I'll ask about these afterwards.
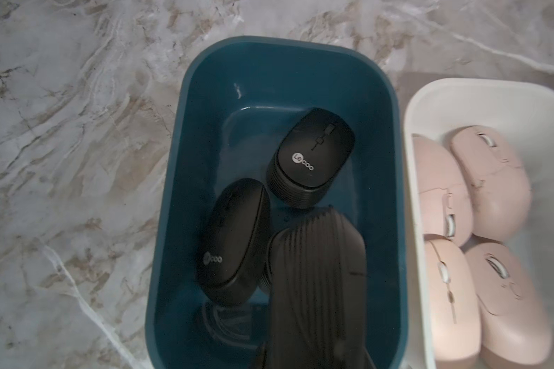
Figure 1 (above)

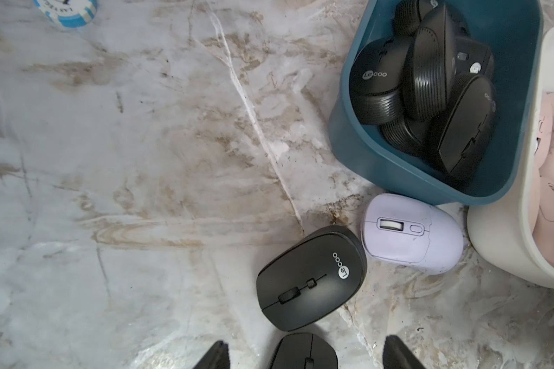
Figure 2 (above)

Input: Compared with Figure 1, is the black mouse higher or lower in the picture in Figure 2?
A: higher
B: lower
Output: B
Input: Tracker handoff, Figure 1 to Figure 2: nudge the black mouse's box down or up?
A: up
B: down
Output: B
